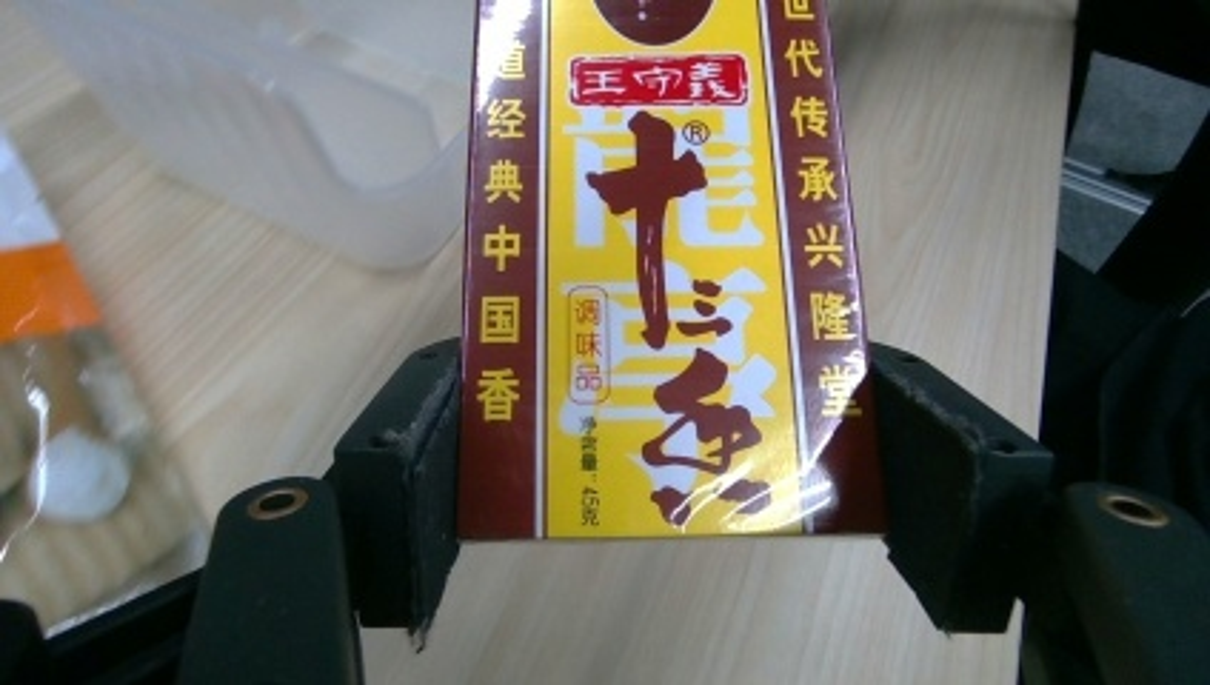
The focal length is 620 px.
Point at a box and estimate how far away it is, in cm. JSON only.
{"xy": [669, 412], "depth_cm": 7.7}
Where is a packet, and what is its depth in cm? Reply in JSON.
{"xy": [98, 512], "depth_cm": 16.7}
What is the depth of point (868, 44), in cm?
33.9
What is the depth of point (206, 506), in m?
0.187
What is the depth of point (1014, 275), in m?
0.263
